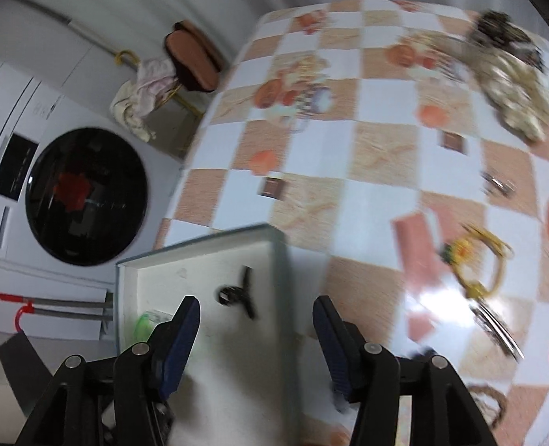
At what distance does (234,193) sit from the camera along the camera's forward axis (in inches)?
9.63

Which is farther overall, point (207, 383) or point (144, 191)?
point (144, 191)

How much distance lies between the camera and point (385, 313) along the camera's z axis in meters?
0.15

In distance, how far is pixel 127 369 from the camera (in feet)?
0.18

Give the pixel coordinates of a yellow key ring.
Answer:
[475,263]

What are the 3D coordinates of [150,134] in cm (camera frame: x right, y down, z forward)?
(-43.0, -32.3, 74.0)

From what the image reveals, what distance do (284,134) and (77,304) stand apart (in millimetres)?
696

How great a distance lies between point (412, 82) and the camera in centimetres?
19.5

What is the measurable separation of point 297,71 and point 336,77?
2.18 inches

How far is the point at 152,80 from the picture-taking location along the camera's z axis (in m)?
0.61

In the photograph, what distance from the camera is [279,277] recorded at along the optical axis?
170 millimetres

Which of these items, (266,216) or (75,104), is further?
(75,104)

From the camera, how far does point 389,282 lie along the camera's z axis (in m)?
0.16

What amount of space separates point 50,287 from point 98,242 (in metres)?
0.26

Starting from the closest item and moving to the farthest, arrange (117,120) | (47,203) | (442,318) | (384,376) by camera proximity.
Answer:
(384,376) → (442,318) → (47,203) → (117,120)

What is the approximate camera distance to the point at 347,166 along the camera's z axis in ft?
0.67

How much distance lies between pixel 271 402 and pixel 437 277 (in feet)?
0.54

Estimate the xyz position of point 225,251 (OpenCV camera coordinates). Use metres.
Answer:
(-0.045, 0.027, 0.222)
